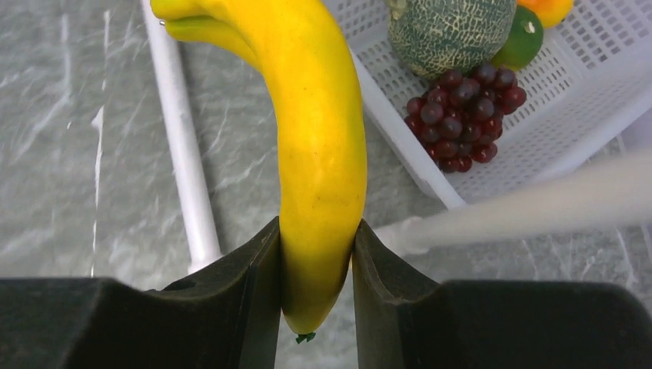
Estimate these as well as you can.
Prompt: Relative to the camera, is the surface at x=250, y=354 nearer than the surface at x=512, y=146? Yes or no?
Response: Yes

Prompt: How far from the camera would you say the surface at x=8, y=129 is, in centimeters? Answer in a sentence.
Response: The estimated depth of the surface at x=8, y=129 from the camera is 31.3 cm.

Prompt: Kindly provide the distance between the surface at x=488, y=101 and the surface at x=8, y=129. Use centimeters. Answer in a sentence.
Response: The Euclidean distance from the surface at x=488, y=101 to the surface at x=8, y=129 measures 44.7 cm.

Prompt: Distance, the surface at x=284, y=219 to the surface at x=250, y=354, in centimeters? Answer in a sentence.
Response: The actual distance between the surface at x=284, y=219 and the surface at x=250, y=354 is close to 4.8 cm.

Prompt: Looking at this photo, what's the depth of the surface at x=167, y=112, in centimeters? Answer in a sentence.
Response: Along the camera's viewing axis, the surface at x=167, y=112 is 31.5 cm out.

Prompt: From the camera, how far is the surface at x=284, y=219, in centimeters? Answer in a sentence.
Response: The distance from the camera to the surface at x=284, y=219 is 12.3 cm.

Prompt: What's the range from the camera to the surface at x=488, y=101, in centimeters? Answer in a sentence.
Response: In camera coordinates, the surface at x=488, y=101 has a depth of 29.5 cm.

